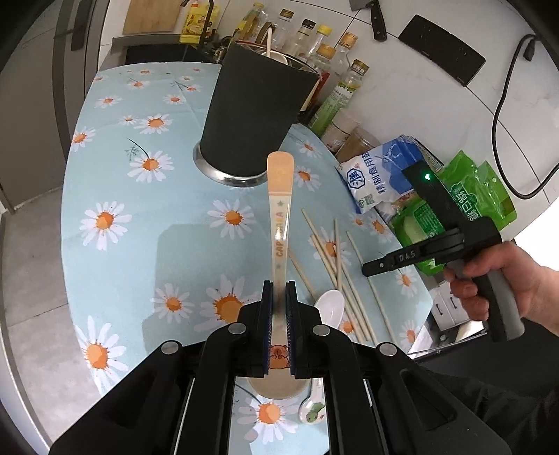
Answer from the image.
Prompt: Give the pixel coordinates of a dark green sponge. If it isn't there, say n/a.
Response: n/a

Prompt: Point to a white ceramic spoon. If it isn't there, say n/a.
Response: <330, 308>

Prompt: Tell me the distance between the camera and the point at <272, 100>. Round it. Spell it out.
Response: nineteen centimetres

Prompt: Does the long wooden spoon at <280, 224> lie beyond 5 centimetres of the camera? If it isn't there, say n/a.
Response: yes

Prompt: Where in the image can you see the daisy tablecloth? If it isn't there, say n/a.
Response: <140, 217>

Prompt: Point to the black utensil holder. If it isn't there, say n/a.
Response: <255, 116>

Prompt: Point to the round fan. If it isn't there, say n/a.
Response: n/a

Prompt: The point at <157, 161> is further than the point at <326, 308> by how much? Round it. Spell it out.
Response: four centimetres

